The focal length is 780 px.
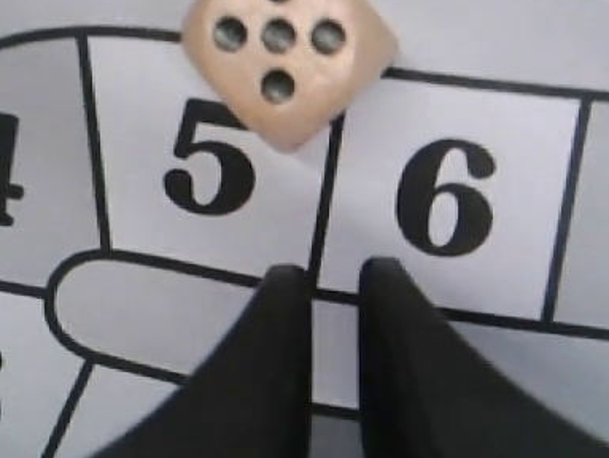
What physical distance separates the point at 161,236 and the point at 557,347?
82 mm

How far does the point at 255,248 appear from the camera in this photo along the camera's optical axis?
162 mm

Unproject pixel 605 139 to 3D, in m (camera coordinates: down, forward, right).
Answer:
(-0.017, 0.152, 0.058)

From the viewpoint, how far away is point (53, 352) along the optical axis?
0.555 ft

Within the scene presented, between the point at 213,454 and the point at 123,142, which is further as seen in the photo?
the point at 123,142

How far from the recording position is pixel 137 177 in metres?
0.16

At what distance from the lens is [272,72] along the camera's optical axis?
12.7cm

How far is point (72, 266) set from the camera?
0.17 metres

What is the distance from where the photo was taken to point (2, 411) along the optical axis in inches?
6.77

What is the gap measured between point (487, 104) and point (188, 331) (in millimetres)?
76

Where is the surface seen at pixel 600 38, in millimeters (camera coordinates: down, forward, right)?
(-37, 149, 57)

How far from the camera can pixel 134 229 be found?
163 millimetres

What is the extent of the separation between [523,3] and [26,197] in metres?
0.11

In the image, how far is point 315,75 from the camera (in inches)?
4.93

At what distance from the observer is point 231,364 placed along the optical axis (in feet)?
0.29

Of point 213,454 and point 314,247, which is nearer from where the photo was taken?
point 213,454

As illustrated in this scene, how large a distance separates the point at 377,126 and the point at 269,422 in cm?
9.0

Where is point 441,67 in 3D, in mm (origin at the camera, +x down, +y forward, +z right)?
(-32, 152, 27)

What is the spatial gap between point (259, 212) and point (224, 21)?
4.6cm
